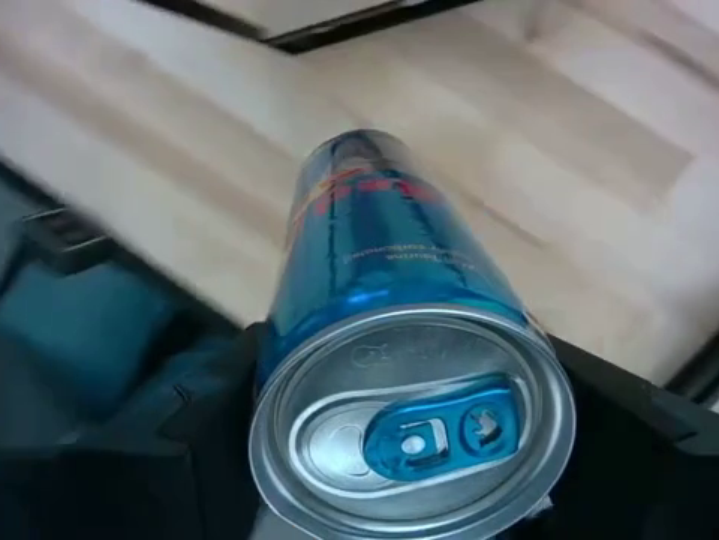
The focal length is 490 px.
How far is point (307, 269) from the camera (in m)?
0.09
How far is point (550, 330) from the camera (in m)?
0.34
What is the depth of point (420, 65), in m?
0.32
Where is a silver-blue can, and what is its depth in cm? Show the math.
Location: (412, 428)
Opposite edges: (270, 334), (542, 334)
Span in the image = 542 - 270 = 272 px
Physical span ≈ 4.1 cm
Distance from the camera = focal length * physical span / span in the image = 490 * 4.1 / 272 = 7.4 cm
